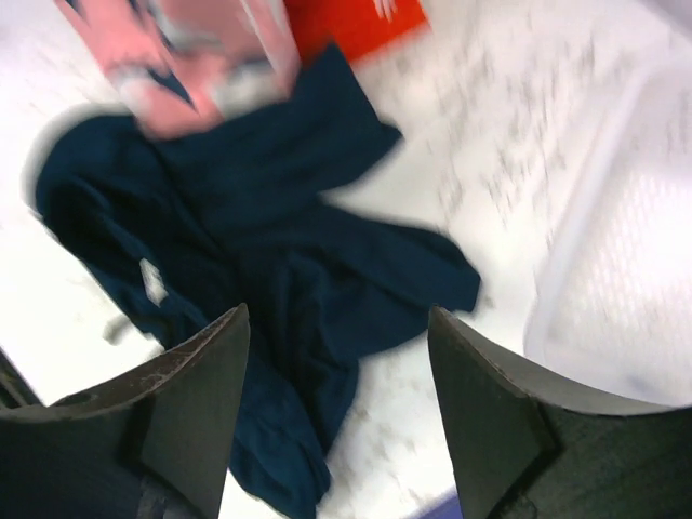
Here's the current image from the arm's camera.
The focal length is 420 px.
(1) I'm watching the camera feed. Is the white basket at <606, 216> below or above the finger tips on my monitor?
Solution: In the picture, the white basket at <606, 216> is above the finger tips.
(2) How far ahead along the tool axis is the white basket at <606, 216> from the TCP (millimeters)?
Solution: 201 millimeters from the fingertips.
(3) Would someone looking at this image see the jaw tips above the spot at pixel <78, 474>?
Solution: Yes.
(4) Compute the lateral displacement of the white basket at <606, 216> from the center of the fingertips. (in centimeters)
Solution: 24.7 centimeters right, roughly.
